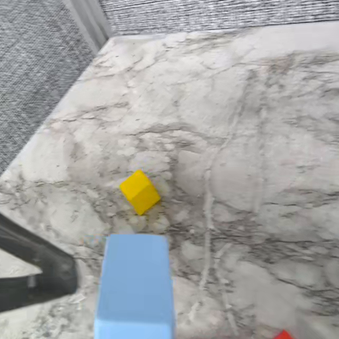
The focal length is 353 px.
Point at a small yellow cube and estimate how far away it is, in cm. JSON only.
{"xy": [140, 190], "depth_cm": 39.2}
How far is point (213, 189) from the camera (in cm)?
38.4
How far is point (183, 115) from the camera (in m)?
0.477
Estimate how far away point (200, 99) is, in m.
0.480
